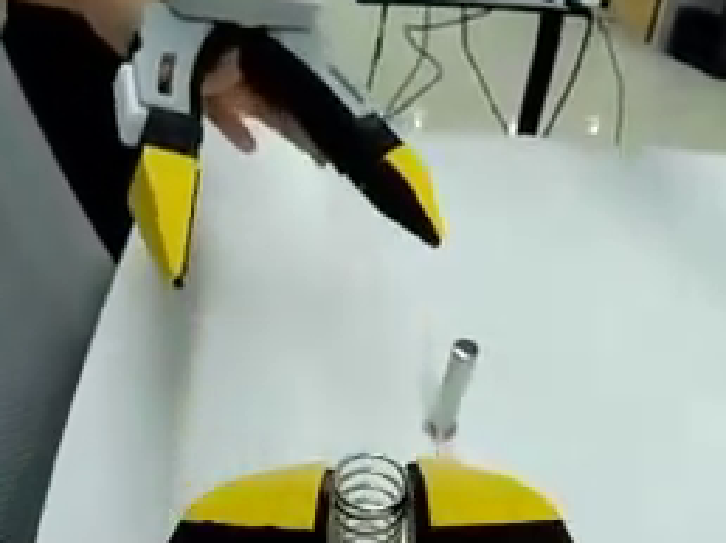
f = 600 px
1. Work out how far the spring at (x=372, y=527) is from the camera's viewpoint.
about 11.7 centimeters
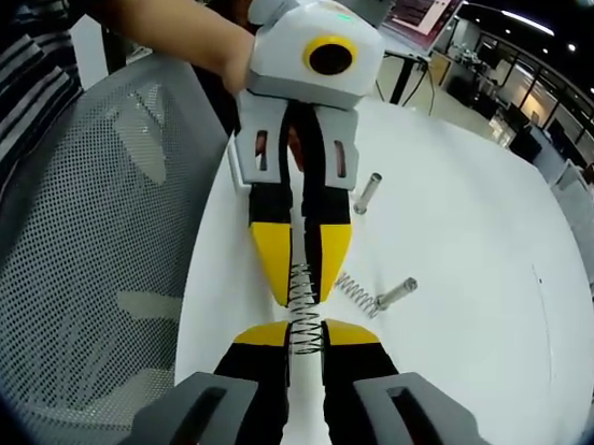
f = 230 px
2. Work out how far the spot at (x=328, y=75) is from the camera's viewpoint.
about 10.6 centimeters
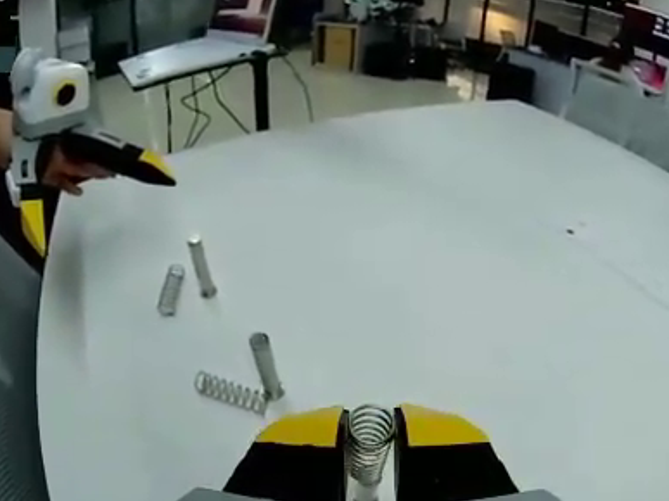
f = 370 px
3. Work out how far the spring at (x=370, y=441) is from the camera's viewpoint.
about 11.0 centimeters
